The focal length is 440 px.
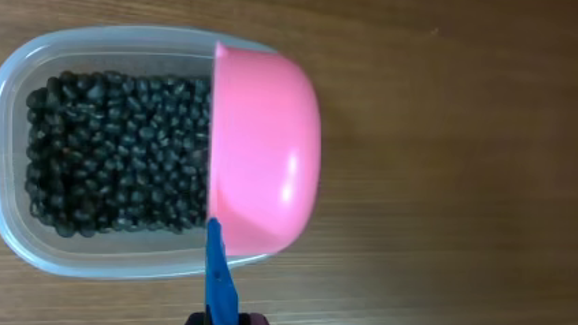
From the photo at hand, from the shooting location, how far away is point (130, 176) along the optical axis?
0.822 ft

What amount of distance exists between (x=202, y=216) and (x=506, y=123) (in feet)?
0.93

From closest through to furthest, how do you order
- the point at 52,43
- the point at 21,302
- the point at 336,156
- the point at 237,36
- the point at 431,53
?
the point at 52,43 < the point at 21,302 < the point at 237,36 < the point at 336,156 < the point at 431,53

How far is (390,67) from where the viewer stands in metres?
0.35

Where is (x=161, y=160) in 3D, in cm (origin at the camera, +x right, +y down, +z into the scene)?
(-7.7, -0.1, 25.9)

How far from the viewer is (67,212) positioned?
0.22 metres

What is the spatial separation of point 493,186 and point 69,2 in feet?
1.17

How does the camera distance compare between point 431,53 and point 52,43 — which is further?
point 431,53

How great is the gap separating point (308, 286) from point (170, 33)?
0.675 ft

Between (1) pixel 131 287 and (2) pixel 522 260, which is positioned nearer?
(1) pixel 131 287

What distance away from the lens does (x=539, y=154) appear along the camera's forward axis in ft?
1.38

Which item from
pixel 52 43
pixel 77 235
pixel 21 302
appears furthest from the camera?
pixel 21 302

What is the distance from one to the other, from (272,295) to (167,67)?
177 millimetres

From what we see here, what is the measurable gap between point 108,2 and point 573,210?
435mm

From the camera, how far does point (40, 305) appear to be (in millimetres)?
252

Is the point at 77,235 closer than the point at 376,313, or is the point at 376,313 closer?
the point at 77,235

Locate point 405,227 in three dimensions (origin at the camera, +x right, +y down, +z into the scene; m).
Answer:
(0.090, 0.051, 0.363)

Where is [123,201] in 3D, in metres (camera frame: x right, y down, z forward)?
(-0.096, 0.022, 0.246)

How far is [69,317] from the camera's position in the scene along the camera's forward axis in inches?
10.19

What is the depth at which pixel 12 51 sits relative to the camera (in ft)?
0.79

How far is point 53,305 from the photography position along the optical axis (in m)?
0.26

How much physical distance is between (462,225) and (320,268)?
134 millimetres

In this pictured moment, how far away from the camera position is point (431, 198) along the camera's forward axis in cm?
37.3
